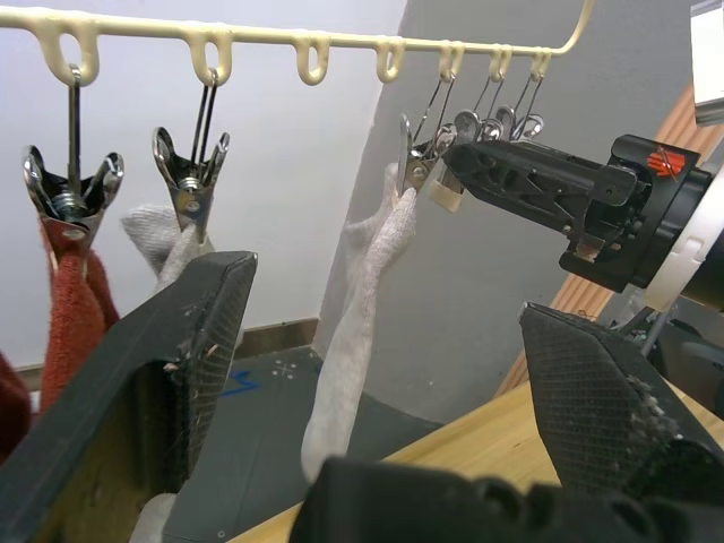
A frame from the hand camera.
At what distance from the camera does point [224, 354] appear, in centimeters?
7.9 cm
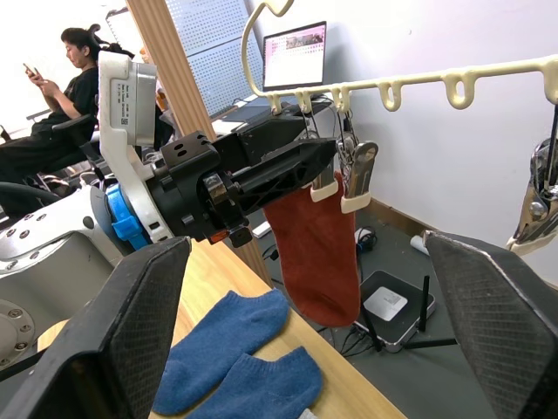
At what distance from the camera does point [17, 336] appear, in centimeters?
17.4 cm
